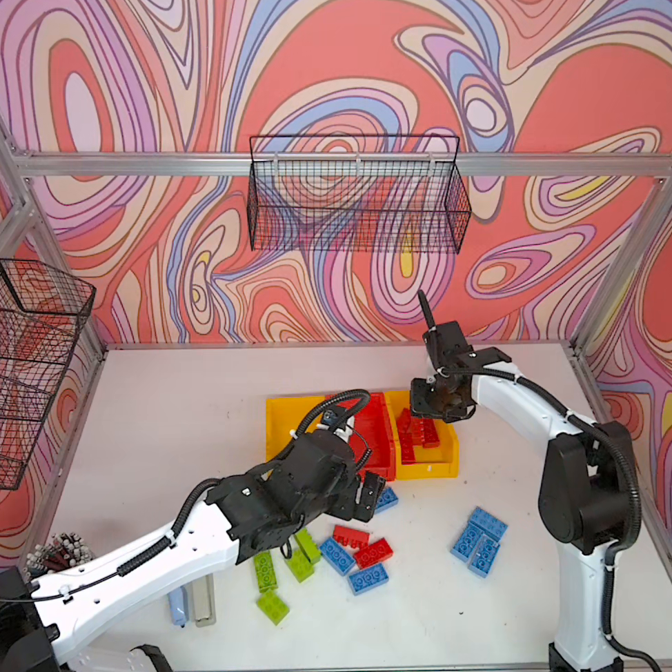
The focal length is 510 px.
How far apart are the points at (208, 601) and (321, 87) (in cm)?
88.3
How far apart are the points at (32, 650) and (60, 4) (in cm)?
88.5
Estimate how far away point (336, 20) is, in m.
0.789
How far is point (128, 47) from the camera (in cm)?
81.2
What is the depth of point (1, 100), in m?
0.853
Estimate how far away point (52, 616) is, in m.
0.414
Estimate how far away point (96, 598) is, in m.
0.432
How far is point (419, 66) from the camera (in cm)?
84.7
